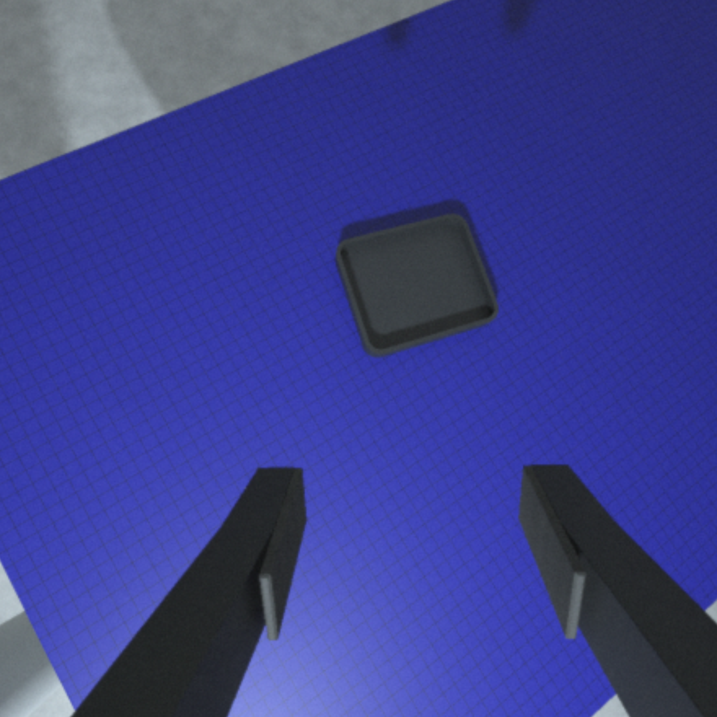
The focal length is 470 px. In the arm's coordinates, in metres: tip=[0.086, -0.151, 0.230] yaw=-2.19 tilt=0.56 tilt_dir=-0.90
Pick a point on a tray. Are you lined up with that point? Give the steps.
Tray: at (414, 284)
Going straight down, the gripper lands at: (346, 462)
Gap right in the picture: about 0.052 m
Gap up in the picture: about 0.129 m
Picture right, in the arm's axes = (cos(yaw), sin(yaw)) = (cos(-2.19), sin(-2.19)) = (-0.580, -0.814)
Picture up, in the arm's axes = (-sin(yaw), cos(yaw)) = (0.814, -0.580)
Move = gap right * picture right + gap up * picture up = 0.052 * (-0.580, -0.814) + 0.129 * (0.814, -0.580) = (0.075, -0.117) m
Goal = tip + move = (0.086, -0.151) + (0.075, -0.117) = (0.161, -0.268) m
Length of the move = sqrt(0.075^2 + (-0.117)^2) = 0.139 m
Lined up (within 0.02 m)? 0.139 >= 0.02, so no
